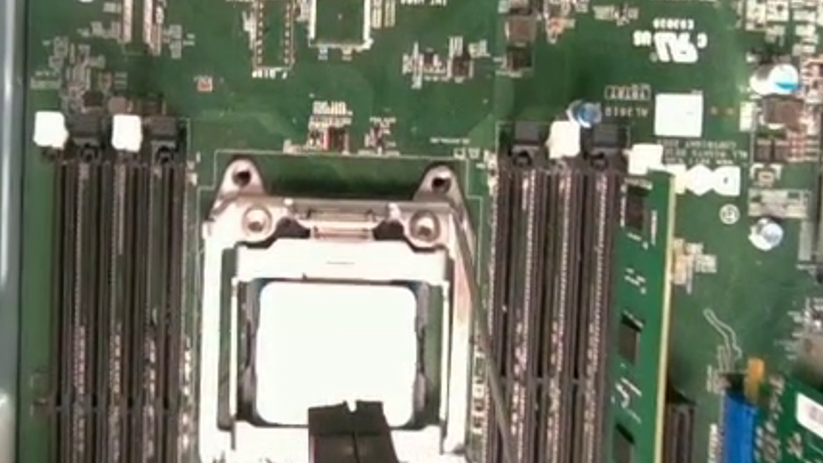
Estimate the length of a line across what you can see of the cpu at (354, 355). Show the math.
True span ≈ 4.4 cm
Edge pixels: (254, 353), (416, 357)
Apparent span = √((416 - 254)² + (357 - 353)²) = 162 px
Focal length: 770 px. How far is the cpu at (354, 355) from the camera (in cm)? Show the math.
Depth = focal length · true span / apparent span = 770 · 4.4 / 162 = 20.9 cm
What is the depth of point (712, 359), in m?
0.216
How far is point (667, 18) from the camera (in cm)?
21.4
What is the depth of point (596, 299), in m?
0.212
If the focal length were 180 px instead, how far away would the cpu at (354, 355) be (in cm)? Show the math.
Depth = focal length · true span / apparent span = 180 · 4.4 / 162 = 4.9 cm
